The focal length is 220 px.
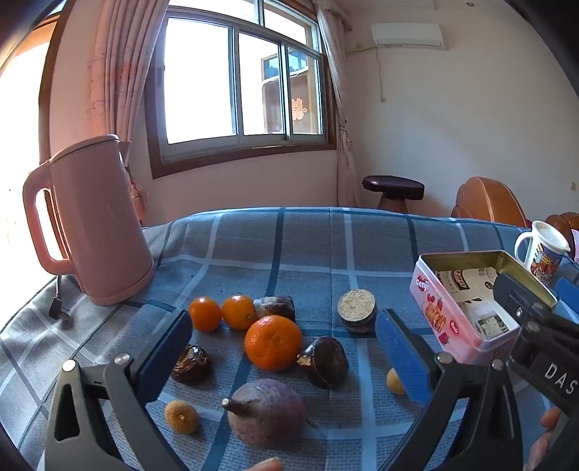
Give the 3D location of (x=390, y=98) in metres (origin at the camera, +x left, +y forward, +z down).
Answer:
(-1.158, 1.773, -1.609)

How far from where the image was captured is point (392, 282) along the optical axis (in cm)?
26.9

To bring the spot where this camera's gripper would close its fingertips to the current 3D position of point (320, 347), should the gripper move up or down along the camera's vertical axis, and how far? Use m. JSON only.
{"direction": "down", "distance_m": 0.040}

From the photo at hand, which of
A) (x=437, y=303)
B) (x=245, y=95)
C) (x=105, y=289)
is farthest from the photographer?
(x=245, y=95)

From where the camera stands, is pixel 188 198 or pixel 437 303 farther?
pixel 188 198

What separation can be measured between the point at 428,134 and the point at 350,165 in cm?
95.9

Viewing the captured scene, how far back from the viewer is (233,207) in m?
1.351

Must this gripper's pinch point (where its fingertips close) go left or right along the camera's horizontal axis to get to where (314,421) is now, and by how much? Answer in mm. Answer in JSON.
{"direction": "right", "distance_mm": 23}

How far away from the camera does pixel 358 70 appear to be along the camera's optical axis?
5.906ft

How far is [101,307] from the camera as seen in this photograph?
9.24 inches

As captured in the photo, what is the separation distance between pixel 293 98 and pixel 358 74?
101.0 centimetres

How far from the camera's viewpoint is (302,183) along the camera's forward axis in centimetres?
184.8

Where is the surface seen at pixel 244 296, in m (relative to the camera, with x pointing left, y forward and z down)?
(0.040, 0.219, 0.049)

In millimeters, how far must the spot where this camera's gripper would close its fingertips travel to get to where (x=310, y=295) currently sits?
134

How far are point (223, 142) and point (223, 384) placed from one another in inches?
52.75

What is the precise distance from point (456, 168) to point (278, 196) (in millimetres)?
1882

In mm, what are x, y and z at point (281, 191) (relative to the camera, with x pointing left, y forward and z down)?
(13, 1667, -432)

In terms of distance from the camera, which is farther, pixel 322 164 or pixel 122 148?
pixel 322 164

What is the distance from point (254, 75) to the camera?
49.32 inches

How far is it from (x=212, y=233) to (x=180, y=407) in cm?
26.9

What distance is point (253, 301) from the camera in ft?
0.684

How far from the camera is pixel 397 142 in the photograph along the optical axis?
6.454ft

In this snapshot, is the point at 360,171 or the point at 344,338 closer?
the point at 344,338

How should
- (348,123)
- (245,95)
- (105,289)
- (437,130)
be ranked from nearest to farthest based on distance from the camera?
(105,289) → (245,95) → (437,130) → (348,123)

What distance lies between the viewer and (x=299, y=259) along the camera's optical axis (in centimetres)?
31.0

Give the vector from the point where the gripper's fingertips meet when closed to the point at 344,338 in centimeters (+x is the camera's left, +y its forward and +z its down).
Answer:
(-6.0, 6.7, 5.4)

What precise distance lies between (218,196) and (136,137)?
59.7 centimetres
